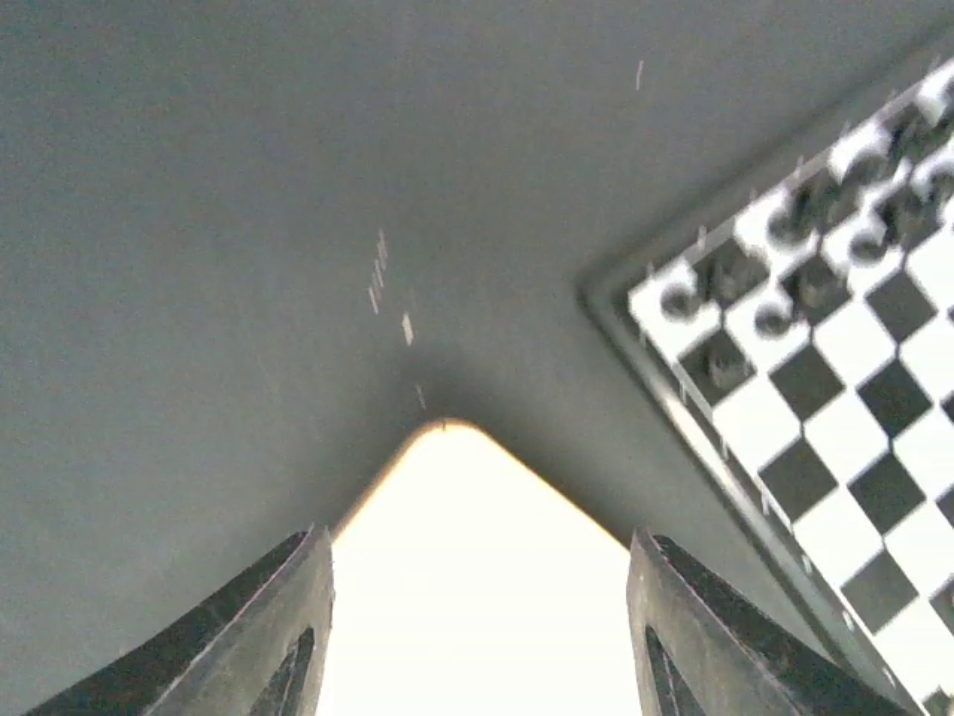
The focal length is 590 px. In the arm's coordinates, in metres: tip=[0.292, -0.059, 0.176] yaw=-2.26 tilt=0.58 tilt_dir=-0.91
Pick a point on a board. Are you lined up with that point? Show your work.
Board: pixel (793, 328)
Spot straight below the gripper: (432, 479)
Gap right in the picture ≈ 0.166 m
Gap up in the picture ≈ 0.068 m
Picture right, in the arm's axes = (cos(yaw), sin(yaw)) = (cos(-2.26), sin(-2.26)) = (-0.636, -0.772)
Picture up, in the arm's axes = (-sin(yaw), cos(yaw)) = (0.772, -0.636)
Move = gap right * picture right + gap up * picture up = 0.166 * (-0.636, -0.772) + 0.068 * (0.772, -0.636) = (-0.053, -0.171) m
New position = tip + move = (0.292, -0.059) + (-0.053, -0.171) = (0.239, -0.230) m
Distance to move = sqrt((-0.053)^2 + (-0.171)^2) = 0.179 m
Lined up (within 0.02 m)? 0.179 >= 0.02, so no
